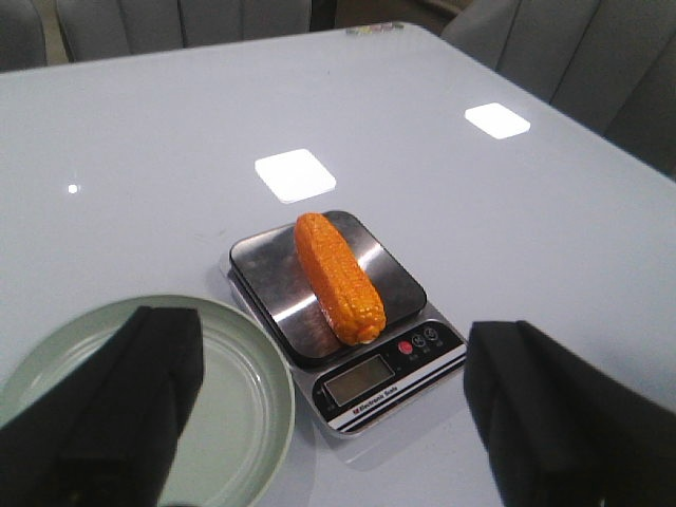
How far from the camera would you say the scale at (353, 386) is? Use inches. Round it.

The camera is 15 inches from the scale at (353, 386).

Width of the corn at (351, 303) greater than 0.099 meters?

No.

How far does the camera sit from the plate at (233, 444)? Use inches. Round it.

The depth is 14 inches.

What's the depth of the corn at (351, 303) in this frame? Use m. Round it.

It's about 0.38 meters away.

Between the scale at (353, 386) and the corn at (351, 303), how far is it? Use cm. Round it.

6 centimeters

